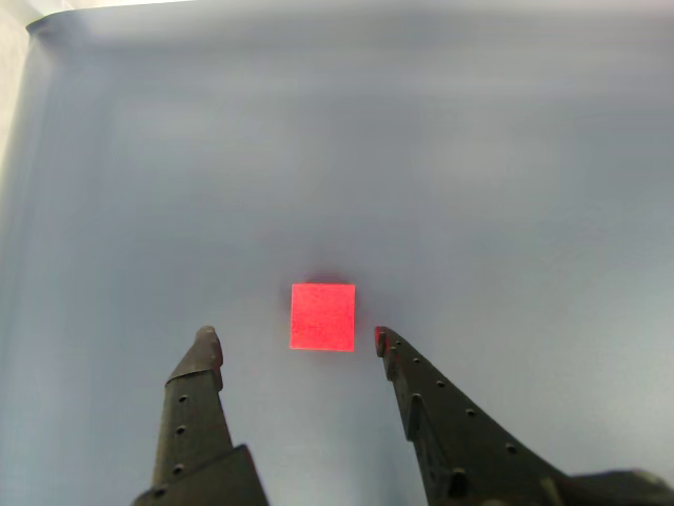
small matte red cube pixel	x=322, y=314
